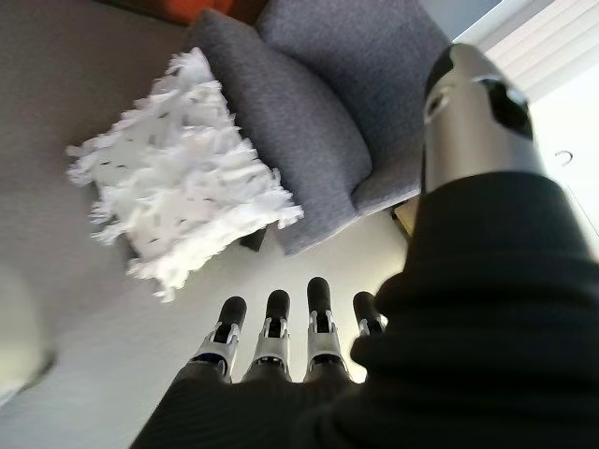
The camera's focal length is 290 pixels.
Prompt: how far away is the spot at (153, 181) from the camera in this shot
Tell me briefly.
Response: Roughly 58.5 centimeters from the viewpoint.

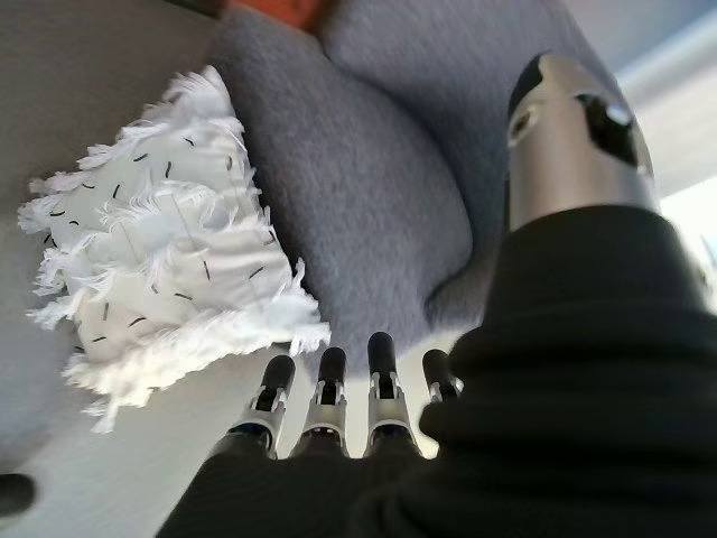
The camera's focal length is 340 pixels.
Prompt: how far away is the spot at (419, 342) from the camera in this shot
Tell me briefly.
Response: Roughly 57.7 centimeters from the viewpoint.

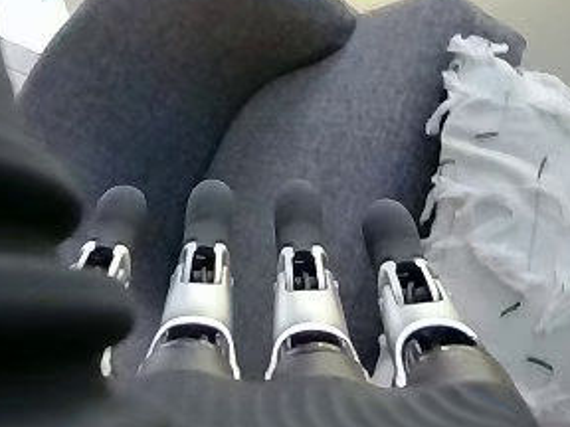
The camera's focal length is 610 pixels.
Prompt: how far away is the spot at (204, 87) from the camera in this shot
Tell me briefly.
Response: Roughly 114.0 centimeters from the viewpoint.

